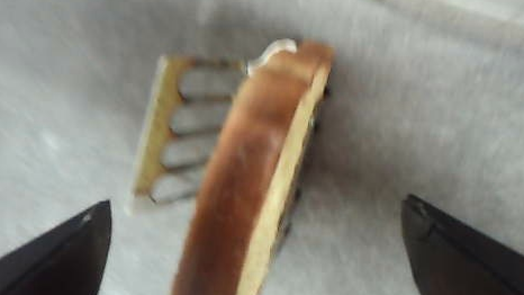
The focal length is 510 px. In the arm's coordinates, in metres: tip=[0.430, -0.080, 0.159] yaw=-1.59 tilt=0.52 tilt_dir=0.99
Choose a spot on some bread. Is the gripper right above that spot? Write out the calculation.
Bread: at (244, 212)
Spot straight below the gripper: (263, 210)
Error right in the picture: about -0.004 m
Error up in the picture: about -0.001 m
Picture right, in the arm's axes = (cos(yaw), sin(yaw)) = (cos(-1.59), sin(-1.59)) = (-0.019, -1.000)
Picture up, in the arm's axes = (-sin(yaw), cos(yaw)) = (1.000, -0.019)
Move = error right * picture right + error up * picture up = -0.004 * (-0.019, -1.000) + (-0.001) * (1.000, -0.019) = (-0.001, 0.004) m
Target = tip + move = (0.430, -0.080) + (-0.001, 0.004) = (0.429, -0.076) m
Distance to move = sqrt((-0.001)^2 + 0.004^2) = 0.004 m
Lined up (within 0.02 m)? 0.004 < 0.02, so yes
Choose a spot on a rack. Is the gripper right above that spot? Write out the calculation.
Rack: at (184, 135)
Spot straight below the gripper: (263, 210)
Error right in the picture: about -0.107 m
Error up in the picture: about -0.001 m
Picture right, in the arm's axes = (cos(yaw), sin(yaw)) = (cos(-1.59), sin(-1.59)) = (-0.019, -1.000)
Picture up, in the arm's axes = (-sin(yaw), cos(yaw)) = (1.000, -0.019)
Move = error right * picture right + error up * picture up = -0.107 * (-0.019, -1.000) + (-0.001) * (1.000, -0.019) = (0.001, 0.107) m
Target = tip + move = (0.430, -0.080) + (0.001, 0.107) = (0.431, 0.027) m
Distance to move = sqrt(0.001^2 + 0.107^2) = 0.107 m
Lined up (within 0.02 m)? 0.107 >= 0.02, so no
